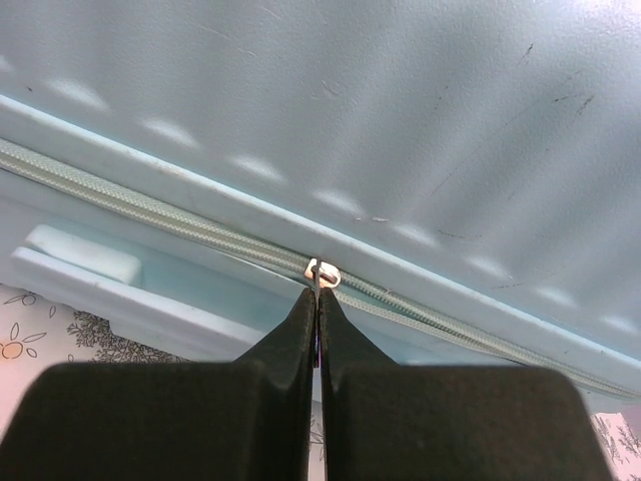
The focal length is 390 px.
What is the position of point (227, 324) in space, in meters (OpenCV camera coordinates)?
(-0.040, 0.034, 0.171)

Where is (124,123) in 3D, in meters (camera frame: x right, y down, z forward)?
(-0.065, -0.040, 0.129)

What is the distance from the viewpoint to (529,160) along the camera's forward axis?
12.3 cm

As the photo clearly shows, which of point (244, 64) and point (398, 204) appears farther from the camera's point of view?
point (398, 204)

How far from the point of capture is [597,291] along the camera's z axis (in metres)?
0.156

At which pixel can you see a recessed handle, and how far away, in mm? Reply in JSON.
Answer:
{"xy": [86, 269], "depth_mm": 161}

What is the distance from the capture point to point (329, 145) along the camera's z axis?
12.6 cm

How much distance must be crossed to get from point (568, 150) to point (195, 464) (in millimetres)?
134

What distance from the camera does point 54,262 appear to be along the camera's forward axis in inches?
6.14

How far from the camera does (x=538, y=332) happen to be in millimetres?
171

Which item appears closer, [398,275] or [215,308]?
[398,275]

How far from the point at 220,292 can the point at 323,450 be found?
0.120 m

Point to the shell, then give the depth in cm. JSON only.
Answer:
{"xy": [402, 121], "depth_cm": 12.0}

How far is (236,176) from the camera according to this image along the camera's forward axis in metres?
0.137

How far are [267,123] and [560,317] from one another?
144 mm

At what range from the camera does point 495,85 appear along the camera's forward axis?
113mm

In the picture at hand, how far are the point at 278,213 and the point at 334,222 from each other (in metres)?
0.020

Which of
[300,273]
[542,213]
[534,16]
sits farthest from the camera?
[300,273]

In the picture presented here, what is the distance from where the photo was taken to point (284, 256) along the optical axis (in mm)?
152
